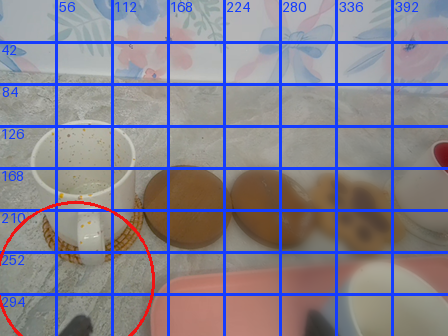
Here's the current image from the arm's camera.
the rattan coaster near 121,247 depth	31.9 cm
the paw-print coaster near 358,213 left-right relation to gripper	right
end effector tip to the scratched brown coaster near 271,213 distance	29.1 cm
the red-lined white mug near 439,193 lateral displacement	right: 29.8 cm
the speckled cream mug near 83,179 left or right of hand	left
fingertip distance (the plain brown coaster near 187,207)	26.1 cm
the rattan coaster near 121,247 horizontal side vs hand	left
